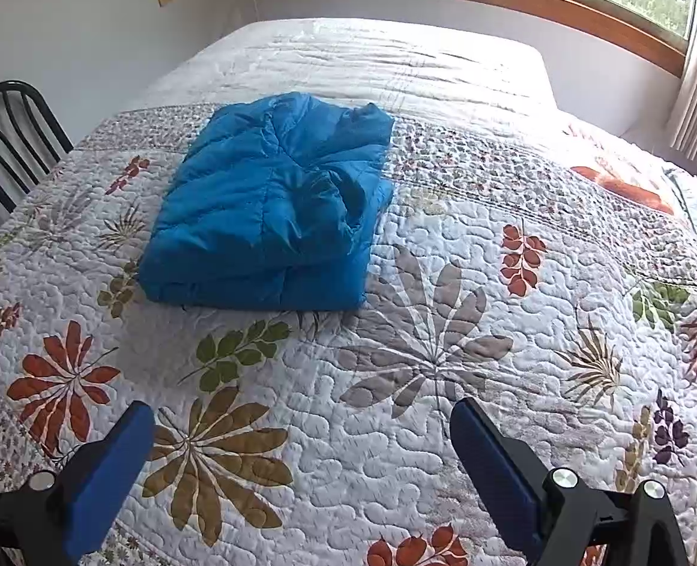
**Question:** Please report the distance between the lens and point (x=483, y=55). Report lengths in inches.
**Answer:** Somewhere near 30.1 in.

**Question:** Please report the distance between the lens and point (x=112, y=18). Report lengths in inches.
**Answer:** Somewhere near 40.3 in.

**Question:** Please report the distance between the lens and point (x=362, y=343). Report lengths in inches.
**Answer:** Somewhere near 11.9 in.

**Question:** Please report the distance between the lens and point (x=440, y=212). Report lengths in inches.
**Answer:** Somewhere near 15.6 in.

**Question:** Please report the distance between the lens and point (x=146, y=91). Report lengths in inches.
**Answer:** Somewhere near 29.6 in.

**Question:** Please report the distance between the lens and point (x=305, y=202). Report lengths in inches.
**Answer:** Somewhere near 11.1 in.

